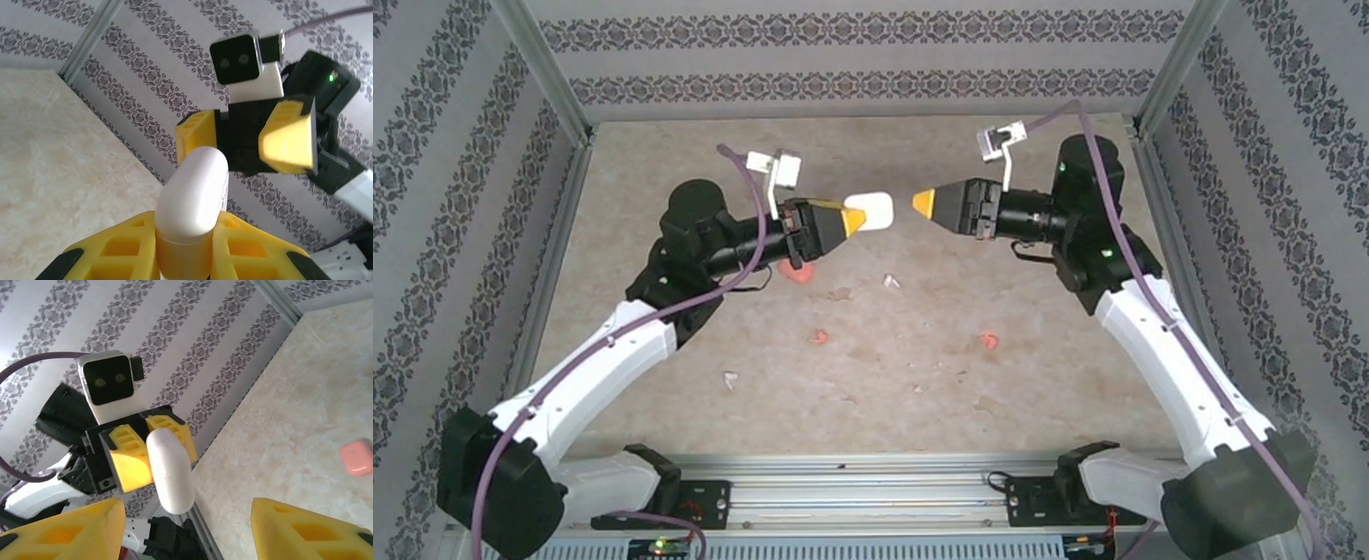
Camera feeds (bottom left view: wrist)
distance gripper fingertips→the pink case at pixel x=356, y=457 (meters)?
0.400 meters

